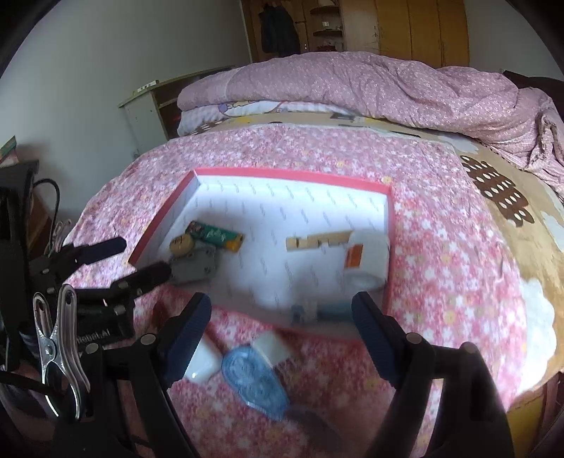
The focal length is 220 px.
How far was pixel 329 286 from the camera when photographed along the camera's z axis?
0.20 meters

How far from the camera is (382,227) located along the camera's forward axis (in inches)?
8.78

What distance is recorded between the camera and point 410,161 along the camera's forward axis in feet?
1.12

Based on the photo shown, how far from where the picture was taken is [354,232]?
0.615ft

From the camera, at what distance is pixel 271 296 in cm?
20.2

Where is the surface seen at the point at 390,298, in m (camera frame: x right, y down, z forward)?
(0.083, 0.048, 0.149)

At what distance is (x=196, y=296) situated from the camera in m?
0.10

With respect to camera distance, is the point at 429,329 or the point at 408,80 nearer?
the point at 429,329

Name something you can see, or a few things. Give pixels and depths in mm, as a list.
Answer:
- red-rimmed box (289, 173): 259 mm
- blue tape dispenser (255, 382): 152 mm

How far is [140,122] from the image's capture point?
1132 millimetres

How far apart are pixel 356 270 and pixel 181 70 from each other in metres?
2.31

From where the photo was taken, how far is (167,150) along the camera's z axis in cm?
50.6

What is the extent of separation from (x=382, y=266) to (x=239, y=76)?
830 millimetres

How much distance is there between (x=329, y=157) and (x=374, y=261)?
0.793 feet

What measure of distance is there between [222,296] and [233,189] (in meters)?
0.16

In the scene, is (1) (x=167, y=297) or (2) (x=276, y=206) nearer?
(1) (x=167, y=297)

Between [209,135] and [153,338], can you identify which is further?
[209,135]

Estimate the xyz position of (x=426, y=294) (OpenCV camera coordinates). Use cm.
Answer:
(13.7, 5.4, 16.9)
